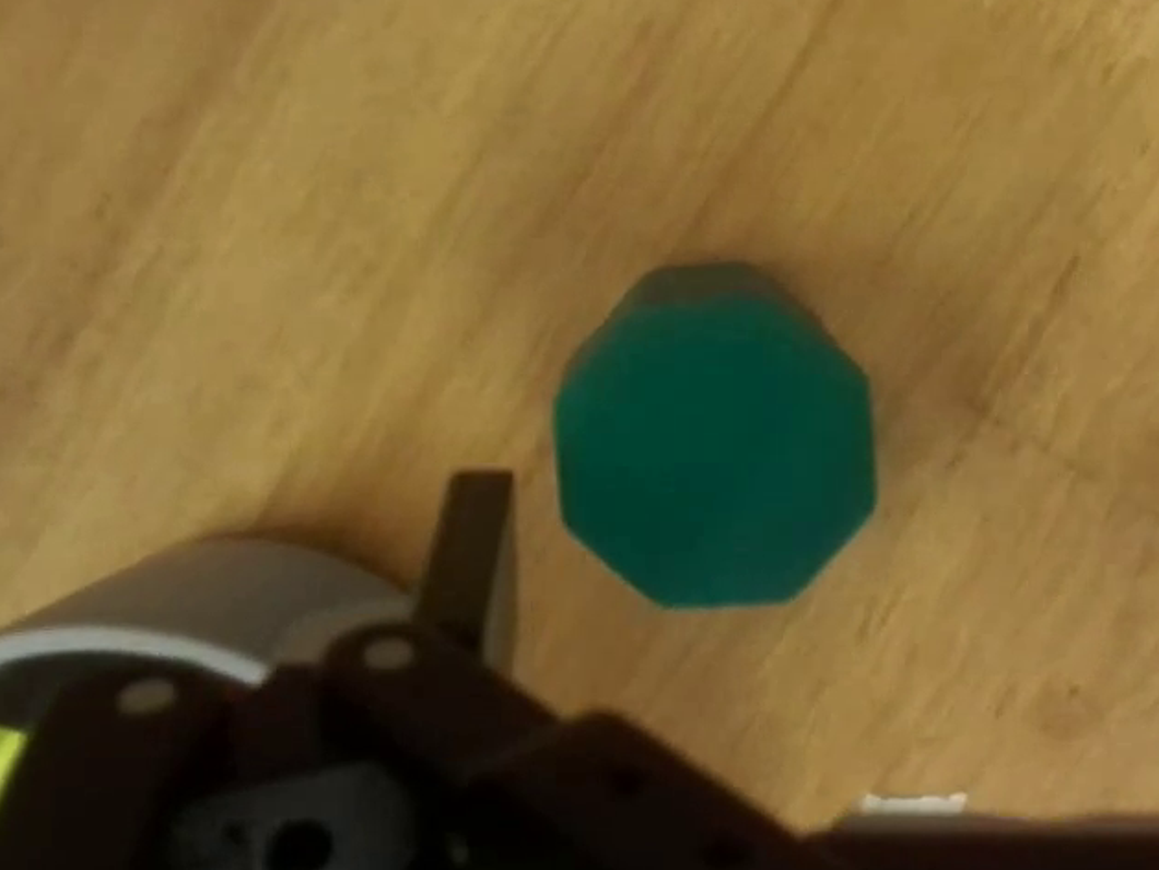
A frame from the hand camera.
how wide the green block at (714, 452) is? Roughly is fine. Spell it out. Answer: four centimetres
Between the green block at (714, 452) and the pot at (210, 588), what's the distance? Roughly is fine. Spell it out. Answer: seven centimetres
